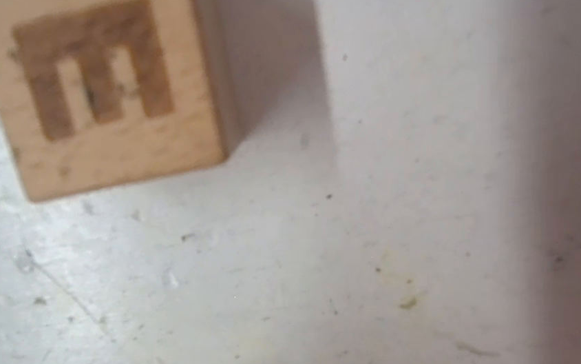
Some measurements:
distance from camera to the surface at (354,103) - 9.3 centimeters
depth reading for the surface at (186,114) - 6.5 centimeters
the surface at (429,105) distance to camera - 9.3 centimeters
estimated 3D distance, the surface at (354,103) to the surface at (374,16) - 1.4 centimeters
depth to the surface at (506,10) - 9.1 centimeters
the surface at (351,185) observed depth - 9.5 centimeters
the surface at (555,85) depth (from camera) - 9.3 centimeters
